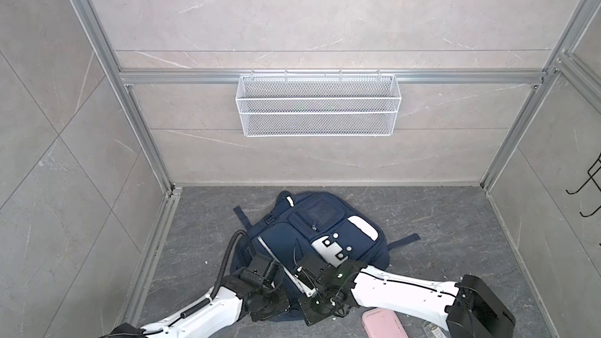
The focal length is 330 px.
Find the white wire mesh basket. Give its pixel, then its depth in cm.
(370, 107), 90.6 cm
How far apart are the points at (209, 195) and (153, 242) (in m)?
0.24
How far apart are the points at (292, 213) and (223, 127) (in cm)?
35.5
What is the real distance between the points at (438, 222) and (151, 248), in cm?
97.0
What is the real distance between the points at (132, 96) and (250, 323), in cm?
74.0
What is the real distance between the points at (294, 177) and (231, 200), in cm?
24.4
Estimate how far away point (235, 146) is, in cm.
113.1
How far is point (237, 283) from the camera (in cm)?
64.8
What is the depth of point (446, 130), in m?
1.09
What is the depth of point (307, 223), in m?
1.05
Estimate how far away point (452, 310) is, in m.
0.48
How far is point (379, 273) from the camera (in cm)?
60.2
